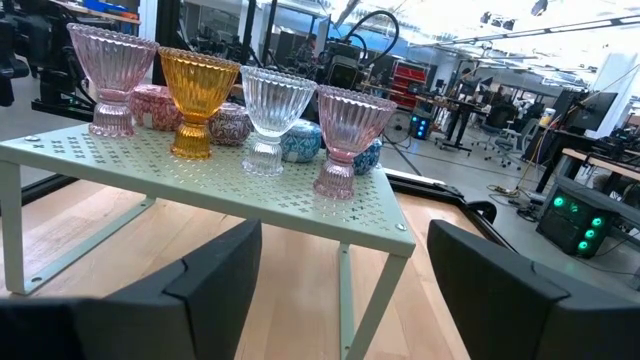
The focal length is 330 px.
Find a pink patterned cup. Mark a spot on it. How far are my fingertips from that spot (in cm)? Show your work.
Where the fingertips would meet: at (349, 235), depth: about 10.9 cm
Pink patterned cup: at (116, 54), depth: about 27.5 cm
Forward = object depth - fingertip depth = 27.5 - 10.9 = 16.6 cm
Right of the fingertips: about -18.3 cm
Down from the fingertips: about -12.6 cm
Straight-line distance = sqrt(forward^2 + right^2 + down^2) = sqrt(16.6^2 + (-18.3)^2 + (-12.6)^2) = 27.7 cm
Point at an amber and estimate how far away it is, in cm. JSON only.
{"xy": [201, 74], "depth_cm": 25.9}
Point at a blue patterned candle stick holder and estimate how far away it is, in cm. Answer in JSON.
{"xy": [301, 141], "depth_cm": 34.9}
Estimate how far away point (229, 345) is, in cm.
7.9
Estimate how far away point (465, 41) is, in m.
3.92
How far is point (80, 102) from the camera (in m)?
0.76
